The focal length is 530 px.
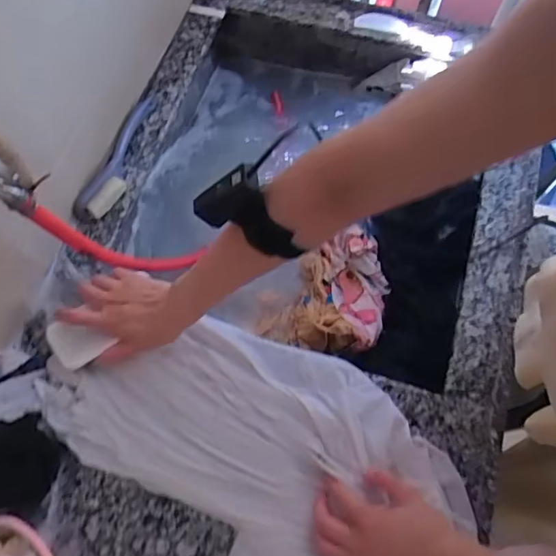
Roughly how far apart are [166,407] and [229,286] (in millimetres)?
172

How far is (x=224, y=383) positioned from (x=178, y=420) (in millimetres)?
68

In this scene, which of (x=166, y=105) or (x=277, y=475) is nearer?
(x=277, y=475)

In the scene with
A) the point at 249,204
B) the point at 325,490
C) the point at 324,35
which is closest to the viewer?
the point at 249,204

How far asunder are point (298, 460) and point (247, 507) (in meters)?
0.074

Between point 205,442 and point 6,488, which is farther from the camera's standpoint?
point 205,442

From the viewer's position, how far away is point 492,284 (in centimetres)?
69.6

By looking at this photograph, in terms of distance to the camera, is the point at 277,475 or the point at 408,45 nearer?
the point at 277,475

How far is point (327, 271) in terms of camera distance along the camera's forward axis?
81.5 cm

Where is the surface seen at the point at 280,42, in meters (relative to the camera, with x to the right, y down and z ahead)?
(0.004, -0.439, 0.984)

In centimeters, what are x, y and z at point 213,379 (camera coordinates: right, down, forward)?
(-7.8, 12.3, 63.9)

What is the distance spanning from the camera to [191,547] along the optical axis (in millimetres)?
572

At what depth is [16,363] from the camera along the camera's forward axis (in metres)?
0.618

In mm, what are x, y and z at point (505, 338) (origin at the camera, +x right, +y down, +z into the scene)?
(280, 74, 663)

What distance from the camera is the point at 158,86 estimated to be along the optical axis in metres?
0.829

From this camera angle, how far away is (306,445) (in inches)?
23.53

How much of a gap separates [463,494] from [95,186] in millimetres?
591

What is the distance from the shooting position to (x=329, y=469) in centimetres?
57.6

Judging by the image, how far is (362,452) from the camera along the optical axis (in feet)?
1.956

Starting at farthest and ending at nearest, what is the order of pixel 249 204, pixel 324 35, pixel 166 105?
pixel 324 35 > pixel 166 105 > pixel 249 204

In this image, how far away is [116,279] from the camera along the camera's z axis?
63.6 cm

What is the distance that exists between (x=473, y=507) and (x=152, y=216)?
2.068 ft

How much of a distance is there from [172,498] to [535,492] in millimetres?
475
